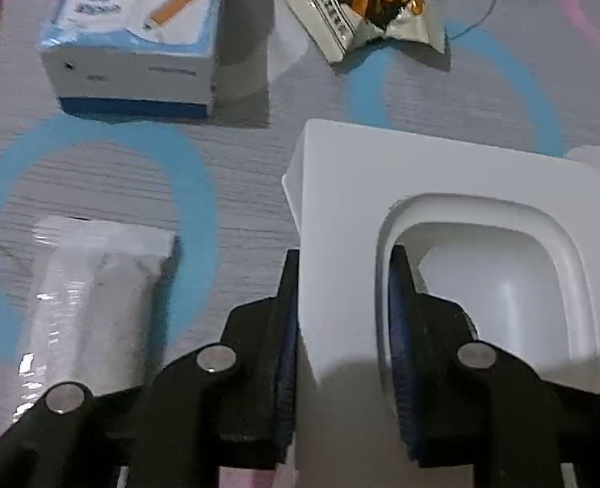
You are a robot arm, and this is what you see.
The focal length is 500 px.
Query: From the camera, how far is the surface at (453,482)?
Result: 3.6 in.
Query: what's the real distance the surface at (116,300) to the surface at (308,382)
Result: 3.1 in.
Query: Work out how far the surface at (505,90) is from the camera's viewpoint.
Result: 8.3 in.
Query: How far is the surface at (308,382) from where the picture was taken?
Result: 3.6 in.
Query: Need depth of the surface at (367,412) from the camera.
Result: 3.6 in.
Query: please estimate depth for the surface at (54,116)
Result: 7.0 in.
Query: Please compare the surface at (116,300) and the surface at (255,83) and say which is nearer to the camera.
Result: The surface at (116,300).
